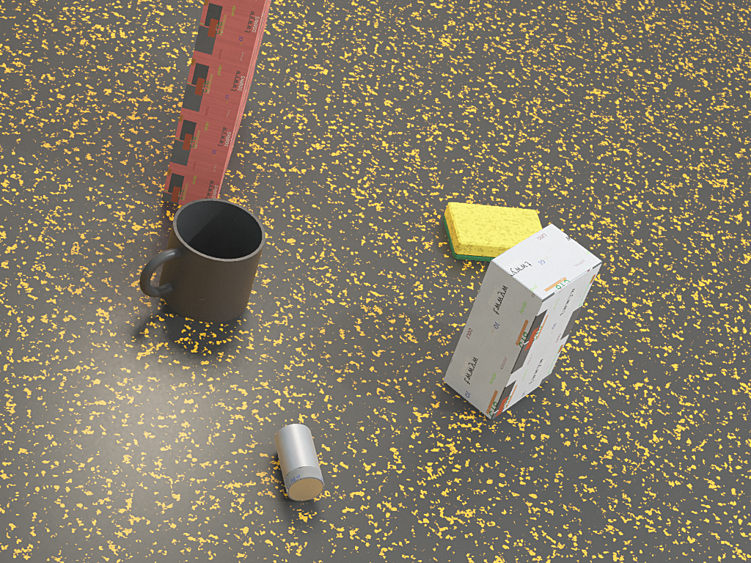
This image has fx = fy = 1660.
Camera-to-battery located at (x=298, y=462) range?
Answer:
4.7 feet
The box located at (x=521, y=319) is how far from the camera?
Answer:
4.9 feet
Give me the depth of the mug located at (x=204, y=276).
Answer:
5.0 feet
Please report the distance between the lens and the sponge located at (x=487, y=229).
Answer:
5.7 feet
what depth is the surface at (x=593, y=293) at
Answer:
5.7 feet
Which of the surface at (x=206, y=230) and the surface at (x=185, y=76) is the camera farther from?
Answer:
The surface at (x=185, y=76)
The surface at (x=540, y=267) vs the surface at (x=257, y=92): is the first one farther from the camera? (Y/N)
Answer:
N
If I'm looking through this camera, how far away is the surface at (x=14, y=181)?
Answer:
5.4 feet
